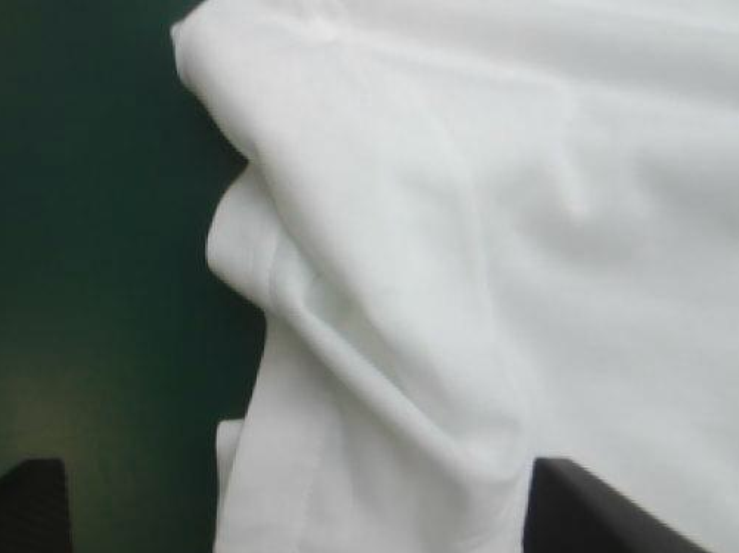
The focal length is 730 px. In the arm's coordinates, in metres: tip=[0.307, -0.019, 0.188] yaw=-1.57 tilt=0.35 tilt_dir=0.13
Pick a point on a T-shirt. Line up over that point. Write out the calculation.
T-shirt: pixel (493, 224)
Going straight down, the gripper lands at: (315, 414)
Error right in the image ≈ 0.054 m
Error up in the image ≈ 0.056 m
Image right, in the arm's axes = (cos(yaw), sin(yaw)) = (cos(-1.57), sin(-1.57)) = (0.001, -1.000)
Image up, in the arm's axes = (-sin(yaw), cos(yaw)) = (1.000, 0.001)
Move = error right * image right + error up * image up = 0.054 * (0.001, -1.000) + 0.056 * (1.000, 0.001) = (0.056, -0.054) m
Goal = tip + move = (0.307, -0.019) + (0.056, -0.054) = (0.363, -0.073) m
Length of the move = sqrt(0.056^2 + (-0.054)^2) = 0.078 m
Lined up before the move (within 0.02 m)? 0.078 >= 0.02, so no
